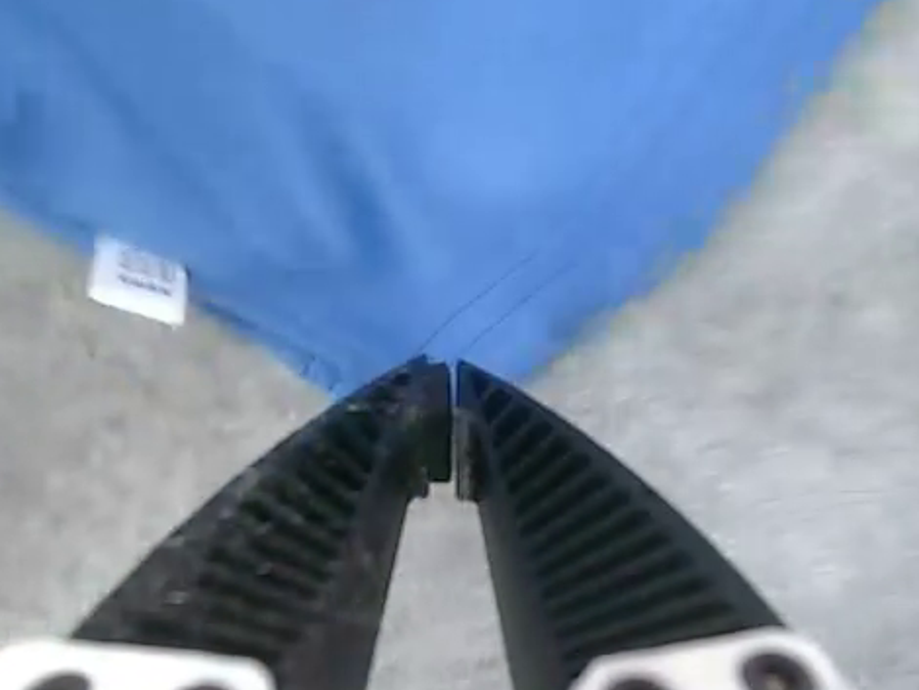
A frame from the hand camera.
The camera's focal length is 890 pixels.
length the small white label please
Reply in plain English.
0.8 inches or so.

